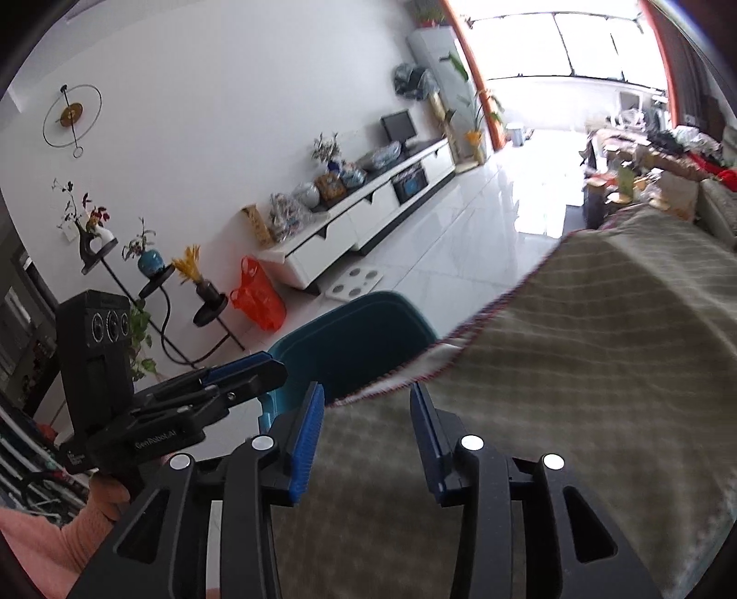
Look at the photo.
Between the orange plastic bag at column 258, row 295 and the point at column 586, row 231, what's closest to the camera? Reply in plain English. When the orange plastic bag at column 258, row 295 and the point at column 586, row 231 are compared by distance to the camera, the closer is the point at column 586, row 231.
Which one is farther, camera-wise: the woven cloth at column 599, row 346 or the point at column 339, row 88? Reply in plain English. Measured from the camera, the farther of the woven cloth at column 599, row 346 and the point at column 339, row 88 is the point at column 339, row 88.
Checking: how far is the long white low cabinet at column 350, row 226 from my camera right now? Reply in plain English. As far as I can tell, the long white low cabinet at column 350, row 226 is 6 feet from the camera.
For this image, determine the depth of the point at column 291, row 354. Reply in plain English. In camera coordinates, the point at column 291, row 354 has a depth of 1 foot.
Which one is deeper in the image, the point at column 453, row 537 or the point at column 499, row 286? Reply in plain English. Ranking the point at column 499, row 286 and the point at column 453, row 537 by depth, the farther comes out as the point at column 499, row 286.
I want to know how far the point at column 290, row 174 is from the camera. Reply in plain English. The point at column 290, row 174 lies at roughly 5 feet from the camera.
